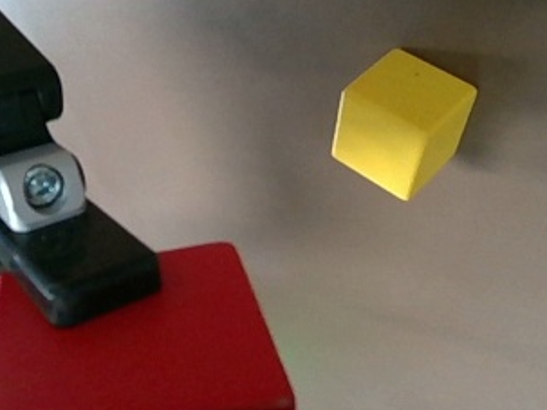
How far would I have to move to get from the spot at [416, 170] to the spot at [73, 322] in a straight line?
Options: 25.0 centimetres | 10.4 centimetres | 16.2 centimetres
25.0 centimetres
How far does the spot at [73, 322] lie from the point of view of this shot?
Options: 8.5 centimetres | 12.8 centimetres
12.8 centimetres
How far is the spot at [302, 275] from the spot at [233, 89]?
Options: 8.9 centimetres | 4.6 centimetres | 17.2 centimetres | 33.5 centimetres
17.2 centimetres
Guess how far the spot at [17, 208] is from the lens.
Options: 10.0 centimetres | 14.6 centimetres
14.6 centimetres
